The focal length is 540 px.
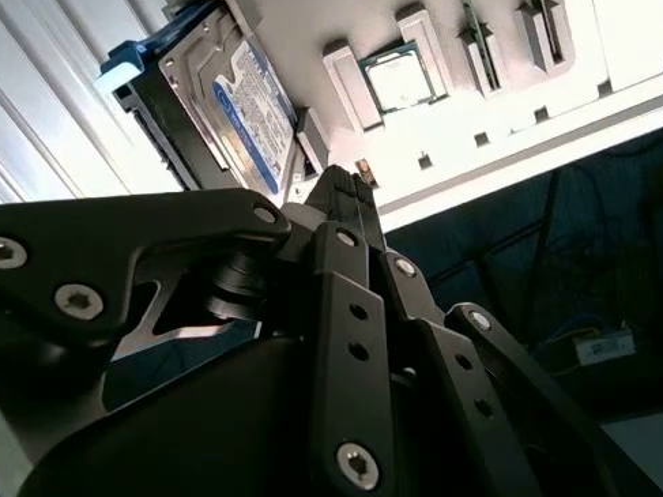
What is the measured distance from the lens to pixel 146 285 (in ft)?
0.305

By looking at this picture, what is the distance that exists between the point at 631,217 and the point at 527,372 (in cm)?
140.1

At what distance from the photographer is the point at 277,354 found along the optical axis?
0.088 meters

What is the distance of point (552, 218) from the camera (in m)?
1.319

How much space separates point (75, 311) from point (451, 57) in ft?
0.995

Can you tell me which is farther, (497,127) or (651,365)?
(651,365)

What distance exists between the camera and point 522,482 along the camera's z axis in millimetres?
75

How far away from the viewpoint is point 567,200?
4.259 feet

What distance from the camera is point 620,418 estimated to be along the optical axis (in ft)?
5.653

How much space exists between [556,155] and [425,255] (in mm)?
1010

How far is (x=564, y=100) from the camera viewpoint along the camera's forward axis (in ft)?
1.144

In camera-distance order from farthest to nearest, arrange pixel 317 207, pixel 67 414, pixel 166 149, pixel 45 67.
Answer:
pixel 45 67
pixel 166 149
pixel 317 207
pixel 67 414

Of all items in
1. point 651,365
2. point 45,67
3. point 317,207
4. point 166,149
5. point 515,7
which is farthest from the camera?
point 651,365

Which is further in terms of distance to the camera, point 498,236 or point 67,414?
point 498,236

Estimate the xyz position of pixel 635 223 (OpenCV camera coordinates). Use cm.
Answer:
(74.0, -6.0, 133.7)

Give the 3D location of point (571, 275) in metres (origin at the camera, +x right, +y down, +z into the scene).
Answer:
(0.620, 0.070, 1.418)

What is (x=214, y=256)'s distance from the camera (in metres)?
0.106

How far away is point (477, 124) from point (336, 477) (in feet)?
1.078

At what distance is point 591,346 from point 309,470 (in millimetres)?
1681

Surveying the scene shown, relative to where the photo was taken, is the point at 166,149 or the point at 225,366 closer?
the point at 225,366

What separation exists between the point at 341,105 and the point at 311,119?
21mm

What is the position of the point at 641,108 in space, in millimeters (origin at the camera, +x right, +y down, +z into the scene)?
(199, -90, 350)

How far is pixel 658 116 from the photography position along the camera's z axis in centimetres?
35.0
